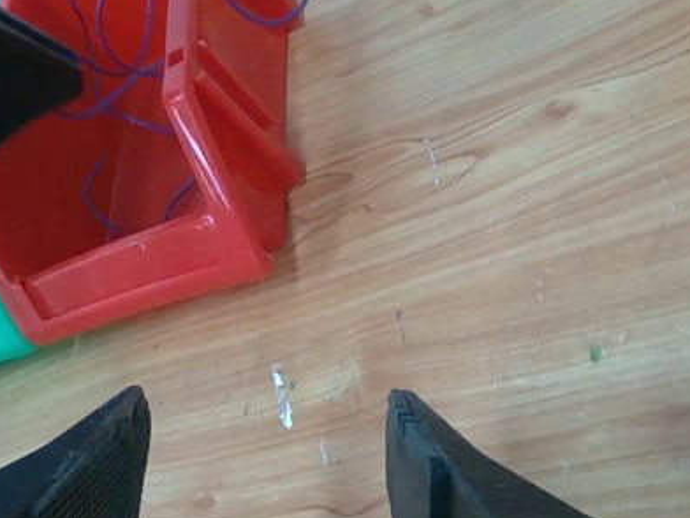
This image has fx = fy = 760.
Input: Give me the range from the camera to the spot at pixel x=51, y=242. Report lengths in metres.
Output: 0.330 m
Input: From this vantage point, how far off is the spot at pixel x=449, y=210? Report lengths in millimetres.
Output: 268 mm
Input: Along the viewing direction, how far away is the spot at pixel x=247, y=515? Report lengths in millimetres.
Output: 254 mm
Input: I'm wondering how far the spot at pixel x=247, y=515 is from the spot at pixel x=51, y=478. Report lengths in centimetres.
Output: 17.2 cm
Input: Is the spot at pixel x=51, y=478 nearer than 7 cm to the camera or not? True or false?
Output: false
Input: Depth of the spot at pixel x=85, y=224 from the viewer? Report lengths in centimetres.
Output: 35.2 cm
